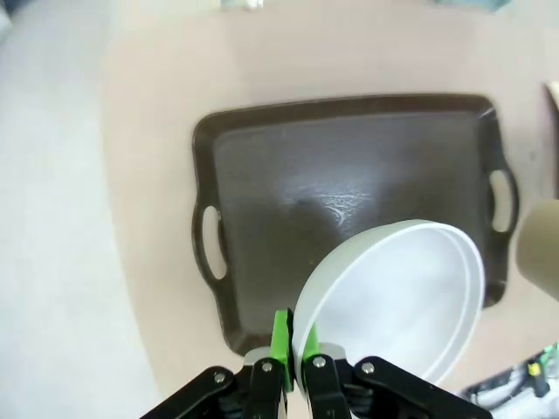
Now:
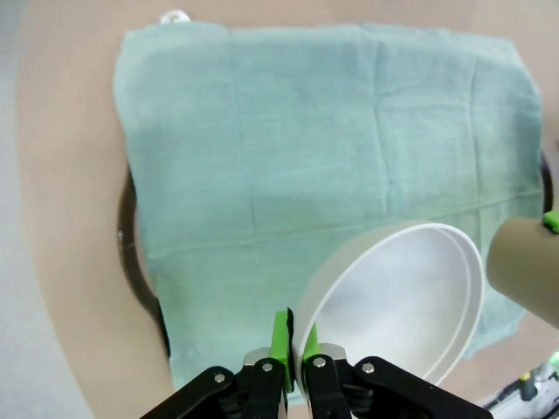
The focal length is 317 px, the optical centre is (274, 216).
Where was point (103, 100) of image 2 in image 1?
[163, 149]
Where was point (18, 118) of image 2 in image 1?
[102, 159]
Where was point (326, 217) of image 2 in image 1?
[315, 221]
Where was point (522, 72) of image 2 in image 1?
[485, 94]
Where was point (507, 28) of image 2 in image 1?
[470, 57]
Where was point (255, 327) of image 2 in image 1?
[270, 301]
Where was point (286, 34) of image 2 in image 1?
[282, 97]
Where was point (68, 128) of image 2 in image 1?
[140, 167]
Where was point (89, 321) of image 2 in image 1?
[153, 298]
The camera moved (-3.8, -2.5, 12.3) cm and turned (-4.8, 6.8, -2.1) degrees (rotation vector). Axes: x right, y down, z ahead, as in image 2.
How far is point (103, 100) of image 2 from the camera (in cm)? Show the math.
Same point in image 1: (163, 149)
Lens distortion: too large to triangulate
Estimated depth ≈ 20.9 cm
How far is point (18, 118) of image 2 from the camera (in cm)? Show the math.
Same point in image 1: (102, 159)
Lens distortion: too large to triangulate
Estimated depth ≈ 19.3 cm
